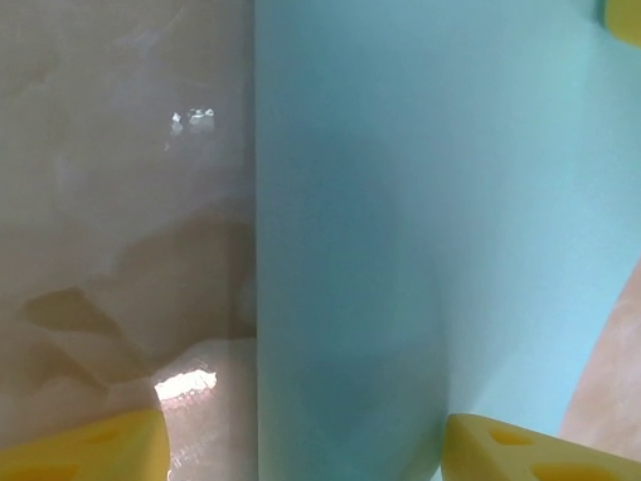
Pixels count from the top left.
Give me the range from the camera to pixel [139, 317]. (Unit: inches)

3.3

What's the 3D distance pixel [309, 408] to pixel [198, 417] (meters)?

0.022

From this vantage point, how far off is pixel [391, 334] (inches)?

3.8

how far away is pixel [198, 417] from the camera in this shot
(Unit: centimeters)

9.5

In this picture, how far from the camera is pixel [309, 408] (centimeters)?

9.5

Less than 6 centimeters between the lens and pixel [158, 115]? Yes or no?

No

